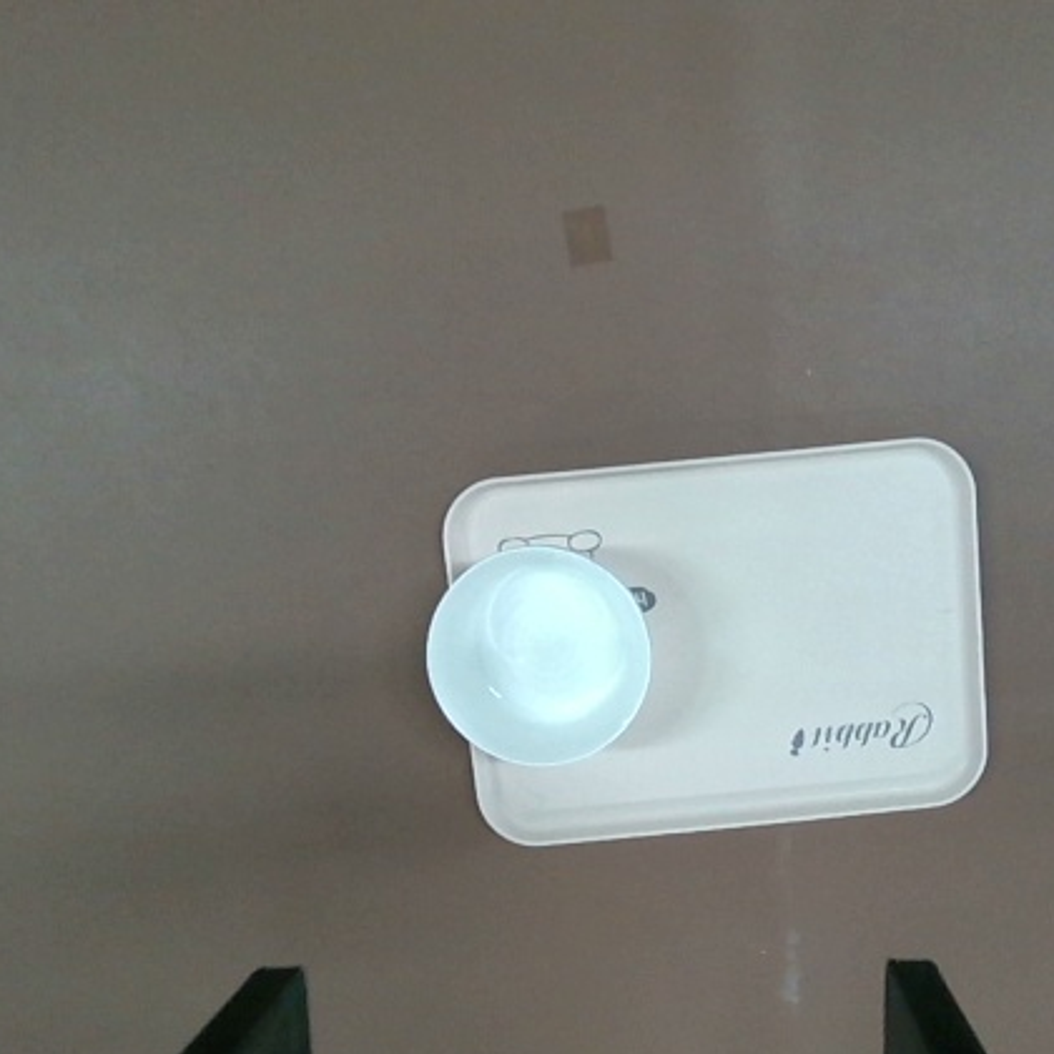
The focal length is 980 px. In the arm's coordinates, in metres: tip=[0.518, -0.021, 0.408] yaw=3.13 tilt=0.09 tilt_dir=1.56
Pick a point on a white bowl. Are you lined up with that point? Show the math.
White bowl: pixel (540, 638)
Spot straight below the gripper: (643, 612)
Error right in the image ≈ -0.061 m
Error up in the image ≈ -0.020 m
Image right, in the arm's axes = (cos(yaw), sin(yaw)) = (cos(3.13), sin(3.13)) = (-1.000, 0.012)
Image up, in the arm's axes = (-sin(yaw), cos(yaw)) = (-0.012, -1.000)
Move = error right · image right + error up · image up = -0.061 · (-1.000, 0.012) + (-0.020) · (-0.012, -1.000) = (0.061, 0.019) m
New position = tip + move = (0.518, -0.021) + (0.061, 0.019) = (0.579, -0.002) m
Length of the move = √(0.061² + 0.019²) = 0.064 m
Lined up (within 0.02 m)? 0.064 ≥ 0.02, so no
